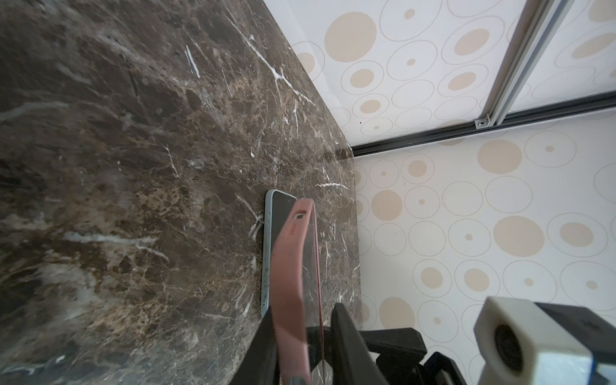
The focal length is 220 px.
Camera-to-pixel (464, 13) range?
about 392 millimeters
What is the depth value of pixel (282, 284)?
about 66 millimeters
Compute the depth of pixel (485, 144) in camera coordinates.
about 682 millimeters
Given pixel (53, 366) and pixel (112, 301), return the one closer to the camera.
pixel (53, 366)
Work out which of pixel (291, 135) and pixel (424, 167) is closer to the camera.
pixel (291, 135)
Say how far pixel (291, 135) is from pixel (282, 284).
about 321 millimeters
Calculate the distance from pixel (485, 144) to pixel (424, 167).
about 180 millimeters
